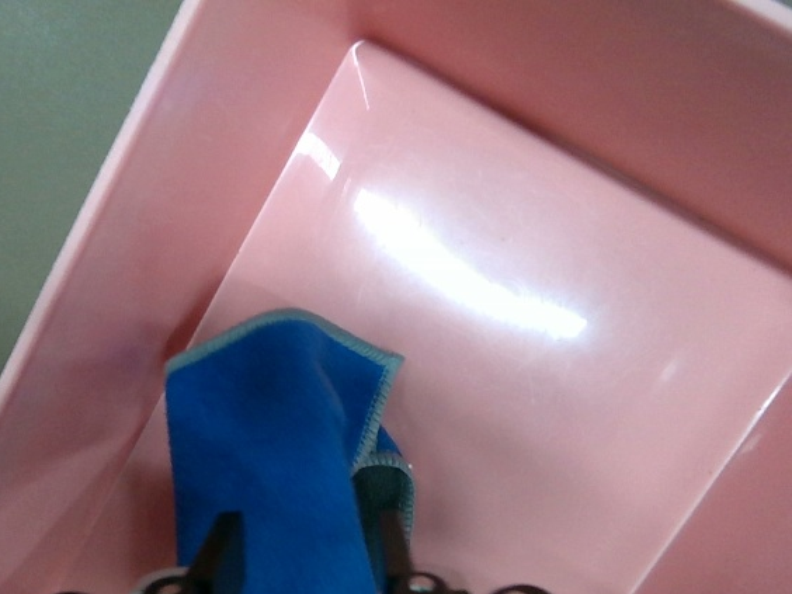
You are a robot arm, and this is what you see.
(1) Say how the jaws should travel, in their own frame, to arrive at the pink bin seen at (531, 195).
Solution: right by 8.7 cm / up by 11.1 cm / forward by 6.9 cm
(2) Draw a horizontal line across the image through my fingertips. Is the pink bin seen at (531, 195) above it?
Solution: yes
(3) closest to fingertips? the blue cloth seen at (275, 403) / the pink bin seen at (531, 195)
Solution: blue cloth
